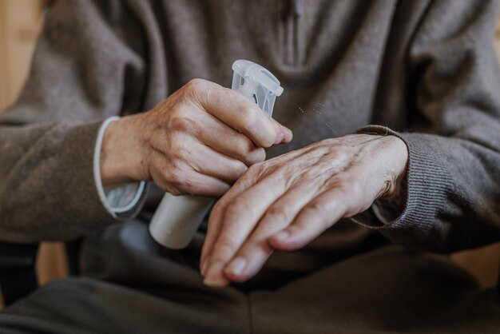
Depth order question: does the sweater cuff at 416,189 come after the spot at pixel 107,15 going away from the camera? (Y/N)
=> N
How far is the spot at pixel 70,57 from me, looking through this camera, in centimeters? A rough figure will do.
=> 81
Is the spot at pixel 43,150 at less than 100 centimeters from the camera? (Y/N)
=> Y
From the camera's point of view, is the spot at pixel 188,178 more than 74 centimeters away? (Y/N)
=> N
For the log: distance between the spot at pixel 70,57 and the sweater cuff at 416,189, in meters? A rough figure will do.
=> 0.42
